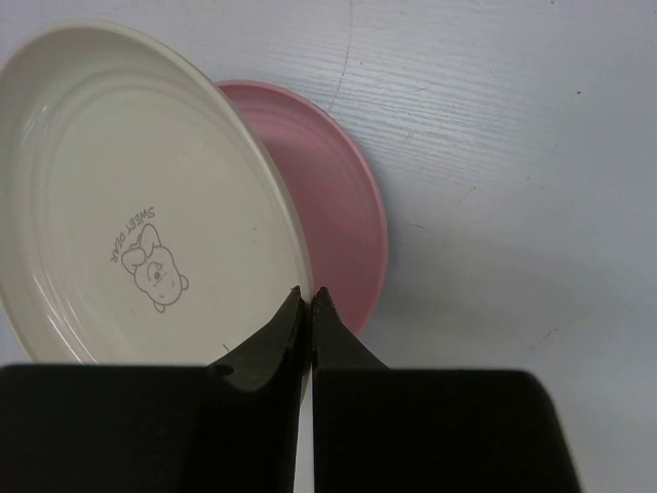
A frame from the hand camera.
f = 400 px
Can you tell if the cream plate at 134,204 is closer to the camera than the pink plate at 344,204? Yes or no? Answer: yes
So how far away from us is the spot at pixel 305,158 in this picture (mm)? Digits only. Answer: 269
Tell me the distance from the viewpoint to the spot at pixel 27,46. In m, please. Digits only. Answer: 0.154
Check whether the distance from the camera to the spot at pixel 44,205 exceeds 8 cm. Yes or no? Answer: yes
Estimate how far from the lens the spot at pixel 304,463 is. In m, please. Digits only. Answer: 0.065
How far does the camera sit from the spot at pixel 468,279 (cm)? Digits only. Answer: 26.7
